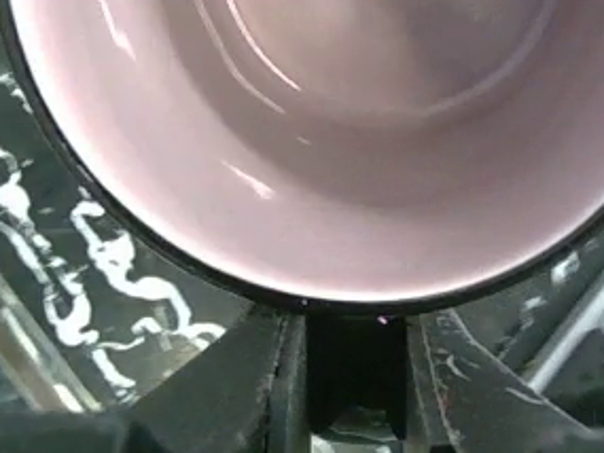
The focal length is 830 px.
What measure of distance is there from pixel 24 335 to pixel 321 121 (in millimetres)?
324

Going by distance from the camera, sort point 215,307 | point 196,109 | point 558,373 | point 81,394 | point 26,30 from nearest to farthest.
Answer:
point 26,30, point 196,109, point 81,394, point 215,307, point 558,373

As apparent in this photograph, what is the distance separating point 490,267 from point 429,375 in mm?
17

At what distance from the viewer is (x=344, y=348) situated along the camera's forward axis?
0.418 ft

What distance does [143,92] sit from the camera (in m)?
0.120

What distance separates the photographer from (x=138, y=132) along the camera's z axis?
116mm

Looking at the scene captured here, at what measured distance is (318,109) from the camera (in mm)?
136

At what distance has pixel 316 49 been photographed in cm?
13.5

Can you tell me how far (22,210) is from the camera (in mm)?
447

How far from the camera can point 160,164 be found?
11.6 cm

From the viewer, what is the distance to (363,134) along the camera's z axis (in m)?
0.135

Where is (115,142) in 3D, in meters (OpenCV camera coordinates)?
(-0.024, -0.011, 0.111)

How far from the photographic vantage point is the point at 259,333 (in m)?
0.109

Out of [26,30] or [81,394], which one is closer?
[26,30]

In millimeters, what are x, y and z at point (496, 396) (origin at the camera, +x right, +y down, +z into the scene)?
(21, 18, 87)

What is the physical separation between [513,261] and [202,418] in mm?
44

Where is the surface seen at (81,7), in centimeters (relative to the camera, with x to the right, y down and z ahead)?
(-2.9, -2.9, 11.2)

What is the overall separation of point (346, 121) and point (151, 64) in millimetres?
33

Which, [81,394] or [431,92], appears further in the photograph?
[81,394]

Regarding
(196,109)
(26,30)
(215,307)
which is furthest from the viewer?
(215,307)

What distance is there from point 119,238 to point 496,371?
39.0cm

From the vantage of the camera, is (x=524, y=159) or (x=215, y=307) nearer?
(x=524, y=159)

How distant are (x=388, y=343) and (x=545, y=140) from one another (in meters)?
0.039
